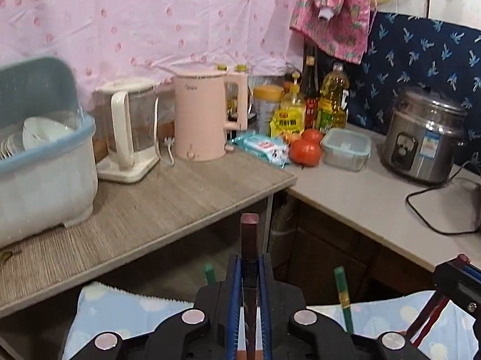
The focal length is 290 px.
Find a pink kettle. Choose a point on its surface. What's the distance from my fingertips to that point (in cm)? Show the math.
Where the fingertips would meet: pixel (249, 262), depth ≈ 13.1 cm
Pink kettle: pixel (203, 118), depth ≈ 70.2 cm
Ahead = object depth − fingertip depth = 70.2 − 13.1 = 57.1 cm
Right of the fingertips ≈ -11.7 cm
Down from the fingertips ≈ -21.1 cm
Total distance = √(ahead² + right² + down²) = √(57.1² + (-11.7)² + (-21.1)²) = 62.0 cm
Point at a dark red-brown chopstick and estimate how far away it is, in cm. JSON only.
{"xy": [249, 253], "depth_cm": 11.8}
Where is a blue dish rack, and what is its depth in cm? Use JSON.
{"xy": [9, 164], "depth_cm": 32.2}
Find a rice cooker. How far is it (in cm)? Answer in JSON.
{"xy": [421, 141], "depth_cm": 69.1}
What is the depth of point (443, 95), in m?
0.68
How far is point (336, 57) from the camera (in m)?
1.05
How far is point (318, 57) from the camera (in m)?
1.01
